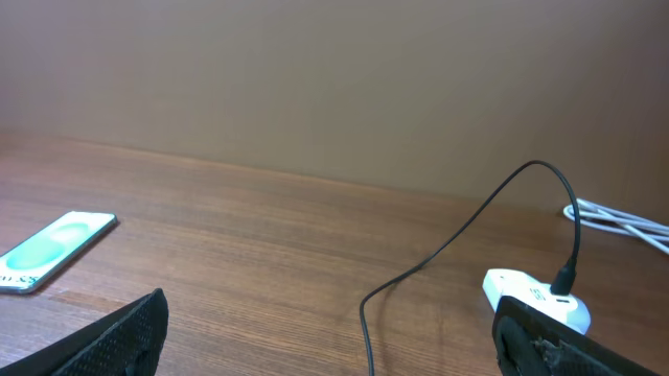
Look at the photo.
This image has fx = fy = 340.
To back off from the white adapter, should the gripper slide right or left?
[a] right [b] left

[b]

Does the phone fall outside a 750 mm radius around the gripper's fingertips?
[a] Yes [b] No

[b]

